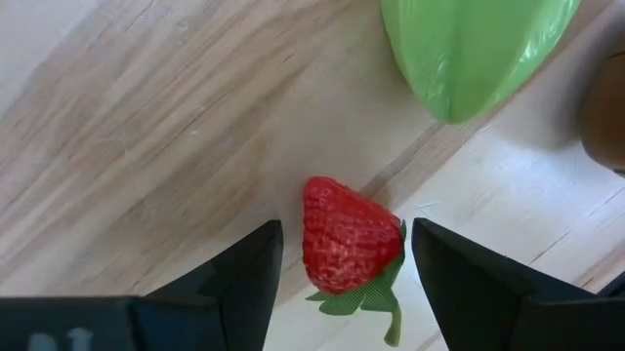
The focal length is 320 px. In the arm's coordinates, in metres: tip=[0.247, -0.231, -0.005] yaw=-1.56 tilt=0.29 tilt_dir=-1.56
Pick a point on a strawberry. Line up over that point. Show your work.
Strawberry: at (344, 237)
Going straight down, the gripper lands at: (344, 233)
Gap right in the picture ≈ -0.006 m
Gap up in the picture ≈ 0.007 m
Picture right, in the arm's axes = (cos(yaw), sin(yaw)) = (cos(-1.56), sin(-1.56)) = (0.011, -1.000)
Picture up, in the arm's axes = (-sin(yaw), cos(yaw)) = (1.000, 0.011)
Move = gap right × picture right + gap up × picture up = -0.006 × (0.011, -1.000) + 0.007 × (1.000, 0.011) = (0.007, 0.006) m
New position = tip + move = (0.247, -0.231) + (0.007, 0.006) = (0.254, -0.225) m
Distance to move = √(0.007² + 0.006²) = 0.009 m
Lined up to begin with (within 0.02 m)? 0.009 < 0.02, so yes
